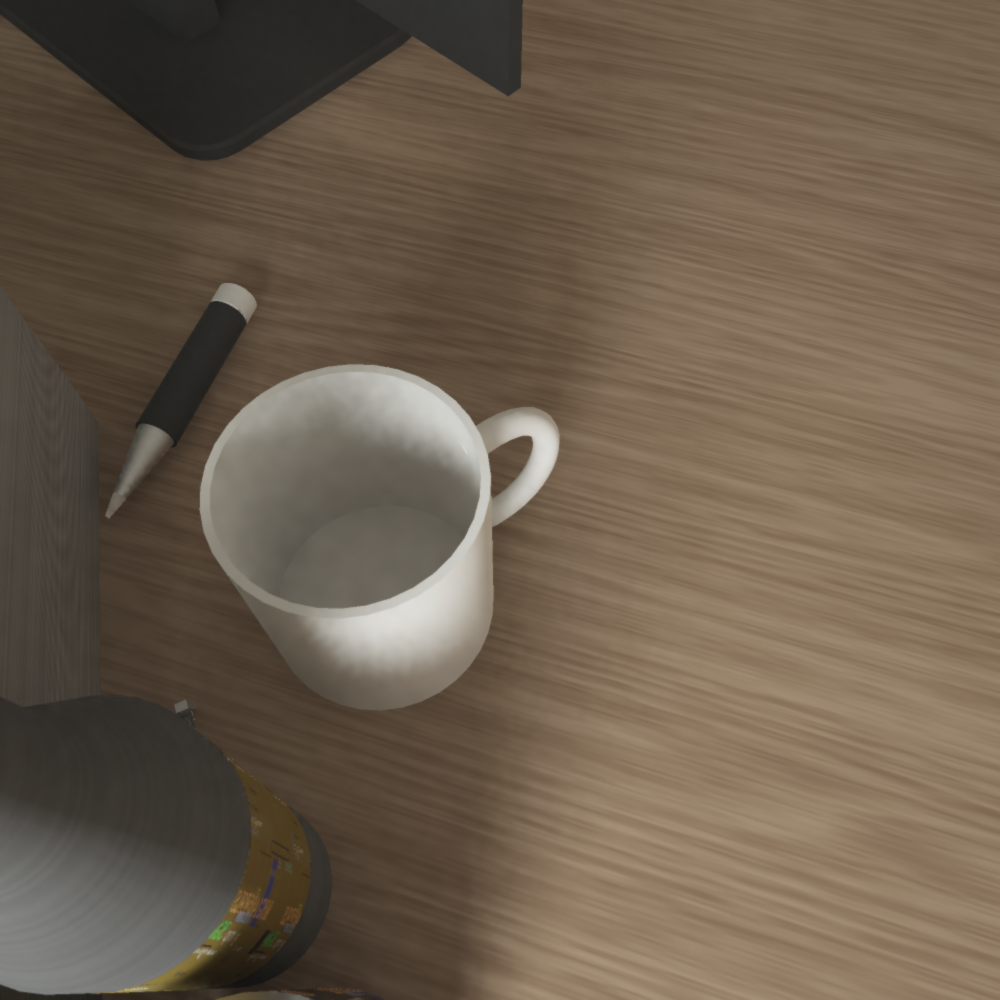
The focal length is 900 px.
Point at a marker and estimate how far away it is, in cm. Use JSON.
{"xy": [184, 386], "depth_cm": 39.2}
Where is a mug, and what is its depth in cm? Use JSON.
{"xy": [367, 526], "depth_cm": 37.5}
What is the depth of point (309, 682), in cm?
33.5
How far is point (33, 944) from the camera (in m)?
0.162
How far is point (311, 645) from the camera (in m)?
0.281
